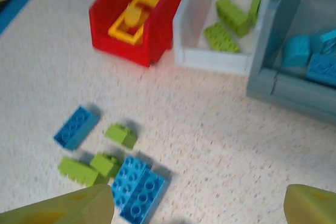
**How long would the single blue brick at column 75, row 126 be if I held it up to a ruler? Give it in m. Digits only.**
0.065

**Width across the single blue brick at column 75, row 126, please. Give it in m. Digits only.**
0.037

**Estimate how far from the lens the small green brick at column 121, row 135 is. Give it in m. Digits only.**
0.320

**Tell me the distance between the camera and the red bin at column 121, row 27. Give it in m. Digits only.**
0.409

